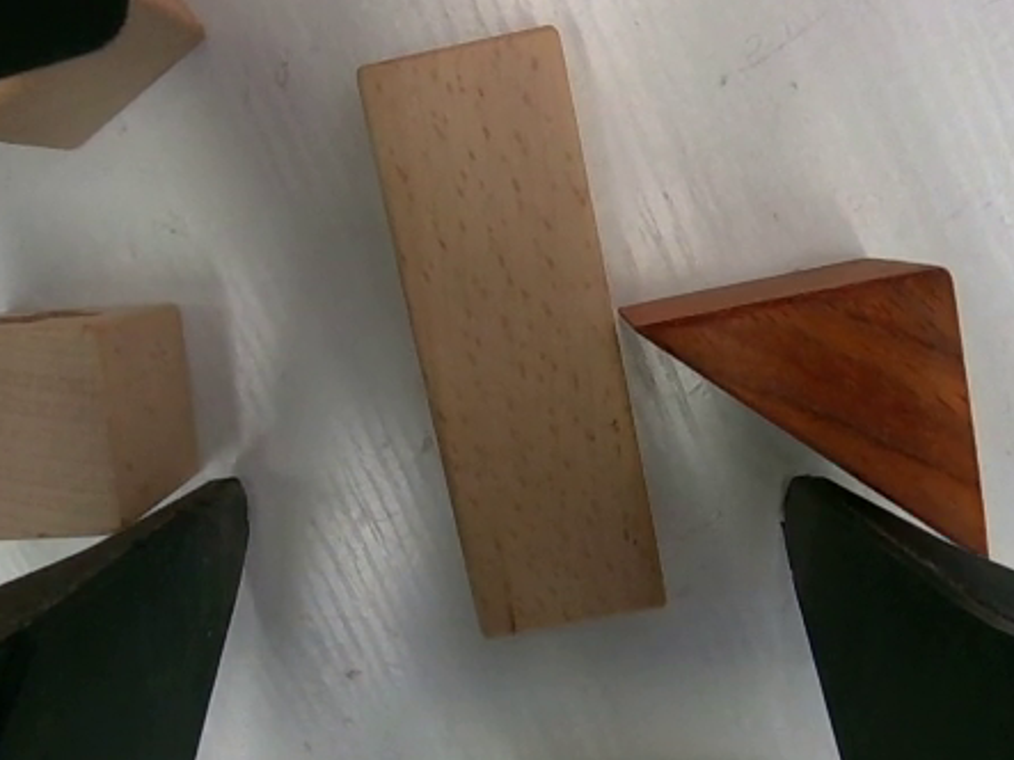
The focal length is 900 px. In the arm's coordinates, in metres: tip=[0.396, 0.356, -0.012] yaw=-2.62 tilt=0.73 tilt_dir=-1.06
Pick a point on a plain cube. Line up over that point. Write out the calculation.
Plain cube: pixel (40, 422)
Where the gripper would land: (520, 475)
Error right in the picture ≈ -0.065 m
Error up in the picture ≈ 0.015 m
Picture right, in the arm's axes = (cos(yaw), sin(yaw)) = (cos(-2.62), sin(-2.62)) = (-0.867, -0.498)
Picture up, in the arm's axes = (-sin(yaw), cos(yaw)) = (0.498, -0.867)
Move = error right × picture right + error up × picture up = -0.065 × (-0.867, -0.498) + 0.015 × (0.498, -0.867) = (0.064, 0.019) m
Goal = tip + move = (0.396, 0.356) + (0.064, 0.019) = (0.460, 0.375) m
Distance to move = √(0.064² + 0.019²) = 0.067 m
Lined up already (within 0.02 m)? 0.067 ≥ 0.02, so no
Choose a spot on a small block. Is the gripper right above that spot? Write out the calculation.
Small block: pixel (56, 106)
Where the gripper would land: (520, 475)
Error right in the picture ≈ -0.066 m
Error up in the picture ≈ 0.058 m
Picture right, in the arm's axes = (cos(yaw), sin(yaw)) = (cos(-2.62), sin(-2.62)) = (-0.867, -0.498)
Picture up, in the arm's axes = (-sin(yaw), cos(yaw)) = (0.498, -0.867)
Move = error right × picture right + error up × picture up = -0.066 × (-0.867, -0.498) + 0.058 × (0.498, -0.867) = (0.086, -0.017) m
Goal = tip + move = (0.396, 0.356) + (0.086, -0.017) = (0.482, 0.339) m
Distance to move = √(0.086² + (-0.017)²) = 0.088 m
Lined up (within 0.02 m)? 0.088 ≥ 0.02, so no
